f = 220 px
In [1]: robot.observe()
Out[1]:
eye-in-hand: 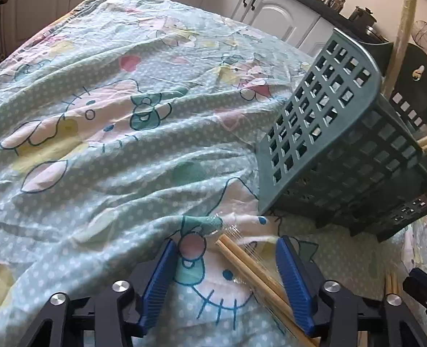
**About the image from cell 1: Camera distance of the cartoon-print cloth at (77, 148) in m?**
0.127

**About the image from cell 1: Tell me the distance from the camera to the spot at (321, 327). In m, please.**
0.056

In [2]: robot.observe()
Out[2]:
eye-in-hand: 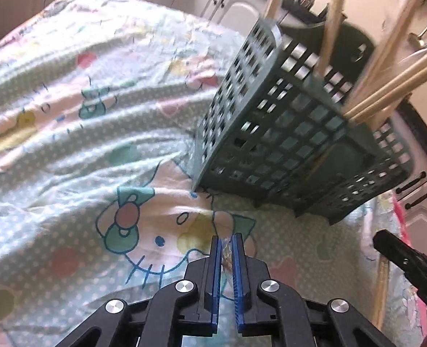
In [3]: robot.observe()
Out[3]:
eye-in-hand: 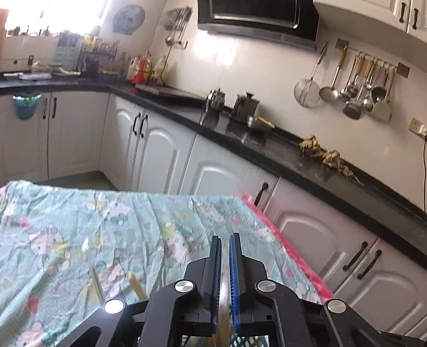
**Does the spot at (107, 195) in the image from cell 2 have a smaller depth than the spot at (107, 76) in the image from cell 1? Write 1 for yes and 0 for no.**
1

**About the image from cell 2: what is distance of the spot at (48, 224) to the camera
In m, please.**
0.099

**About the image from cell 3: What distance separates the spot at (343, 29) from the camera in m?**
0.855

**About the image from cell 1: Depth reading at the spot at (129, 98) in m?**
0.163

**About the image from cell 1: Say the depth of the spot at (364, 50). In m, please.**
0.080

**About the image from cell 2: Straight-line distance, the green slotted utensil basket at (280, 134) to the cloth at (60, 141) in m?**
0.152

